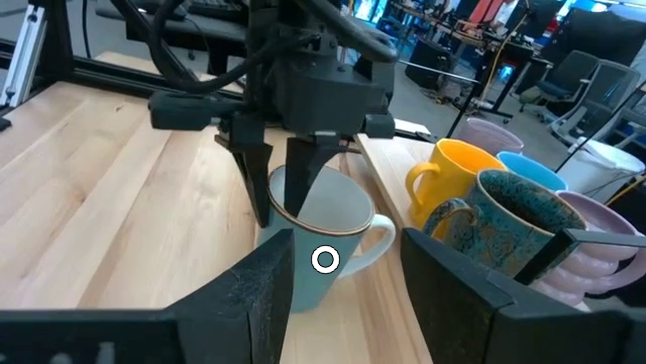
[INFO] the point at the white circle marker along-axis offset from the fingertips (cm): 13.0
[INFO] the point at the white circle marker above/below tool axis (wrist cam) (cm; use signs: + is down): 9.4
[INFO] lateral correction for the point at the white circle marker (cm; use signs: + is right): -0.7
